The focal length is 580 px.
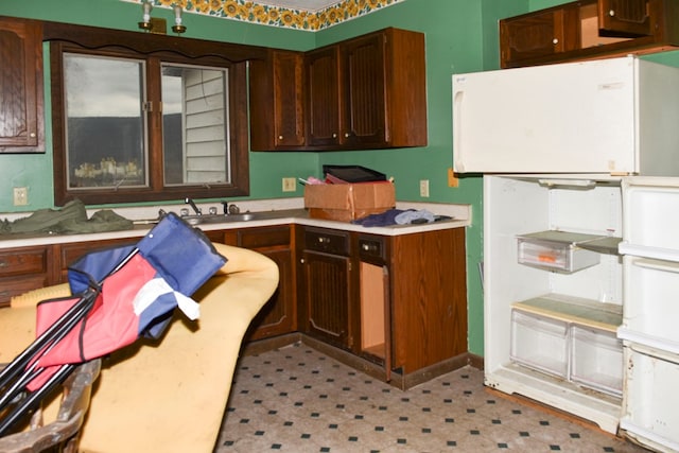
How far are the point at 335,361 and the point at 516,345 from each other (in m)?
1.18

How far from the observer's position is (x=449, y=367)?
3.63m

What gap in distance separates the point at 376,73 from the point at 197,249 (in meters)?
2.75

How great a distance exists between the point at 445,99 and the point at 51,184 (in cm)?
258

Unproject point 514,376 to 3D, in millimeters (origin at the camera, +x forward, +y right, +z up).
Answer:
(3232, 969, -830)

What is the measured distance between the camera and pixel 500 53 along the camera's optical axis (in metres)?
3.55

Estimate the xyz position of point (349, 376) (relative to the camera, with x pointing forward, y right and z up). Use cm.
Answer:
(361, 6, -93)

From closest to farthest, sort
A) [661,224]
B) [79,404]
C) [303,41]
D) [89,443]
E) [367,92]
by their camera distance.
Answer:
1. [79,404]
2. [89,443]
3. [661,224]
4. [367,92]
5. [303,41]

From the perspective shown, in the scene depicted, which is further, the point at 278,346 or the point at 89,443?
the point at 278,346

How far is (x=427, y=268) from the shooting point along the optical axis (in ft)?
11.4

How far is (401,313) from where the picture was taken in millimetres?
3359

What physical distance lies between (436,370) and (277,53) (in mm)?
2500

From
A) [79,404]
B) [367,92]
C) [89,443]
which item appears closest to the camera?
[79,404]

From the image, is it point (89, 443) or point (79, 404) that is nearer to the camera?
point (79, 404)

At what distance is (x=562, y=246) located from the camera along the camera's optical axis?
10.1ft

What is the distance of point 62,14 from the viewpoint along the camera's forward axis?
371cm

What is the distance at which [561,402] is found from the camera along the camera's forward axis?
2.94 m

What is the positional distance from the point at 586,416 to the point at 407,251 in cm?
124

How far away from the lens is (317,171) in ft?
16.1

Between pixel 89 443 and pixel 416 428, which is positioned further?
pixel 416 428

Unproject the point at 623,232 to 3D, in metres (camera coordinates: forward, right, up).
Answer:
(2.63, 1.28, -0.03)

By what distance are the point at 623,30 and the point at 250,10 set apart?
9.18 feet

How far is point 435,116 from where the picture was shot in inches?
150
